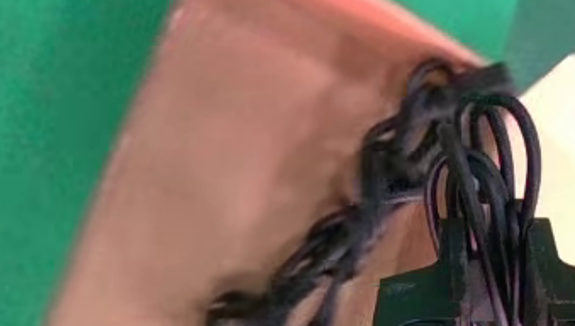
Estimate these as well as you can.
The point at (336, 163) and the point at (53, 60): which of them is farther from the lens? Return JSON. Answer: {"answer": "point at (336, 163)"}
Could you estimate how far the point at (219, 184) is from the camera? Report lengths in cm. A rough figure will do. Return JSON. Answer: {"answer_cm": 40}
What's the z-distance of the point at (112, 92) from the camera? Report lengths in cm. A rough figure will do. Return JSON. Answer: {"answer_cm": 39}
Estimate the true distance between the point at (228, 112) and the point at (53, 60). Report lengths in cm. A rough figure will do. Return JSON. Answer: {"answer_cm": 8}
Does the camera see the point at (563, 162) from a shorter distance than the point at (229, 194)? Return JSON. Answer: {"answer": false}
i need the depth for the point at (228, 112)
Report lengths in cm. A rough figure will do. Return JSON. Answer: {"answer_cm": 41}
